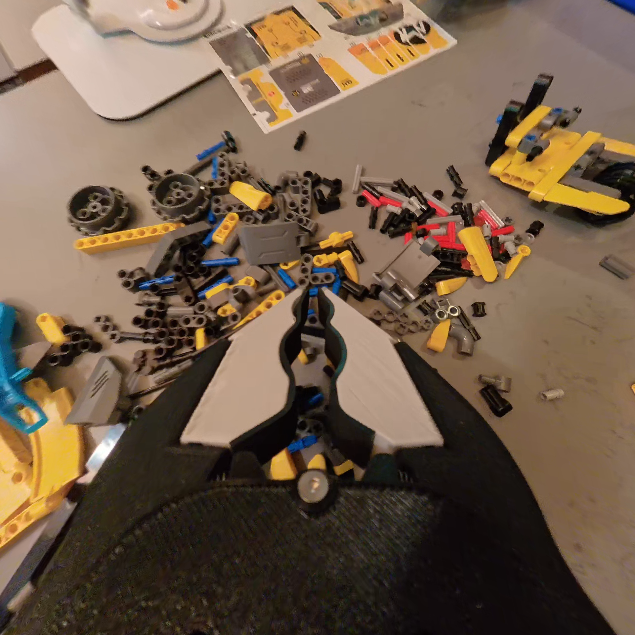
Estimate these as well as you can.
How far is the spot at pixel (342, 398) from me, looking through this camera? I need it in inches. 2.9 in
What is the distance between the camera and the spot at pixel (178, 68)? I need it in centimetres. 22.7 cm
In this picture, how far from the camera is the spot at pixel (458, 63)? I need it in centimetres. 22.8 cm
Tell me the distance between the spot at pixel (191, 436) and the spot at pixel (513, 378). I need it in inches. 6.7 in
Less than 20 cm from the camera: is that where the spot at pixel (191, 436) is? yes
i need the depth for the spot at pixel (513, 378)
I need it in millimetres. 155 mm
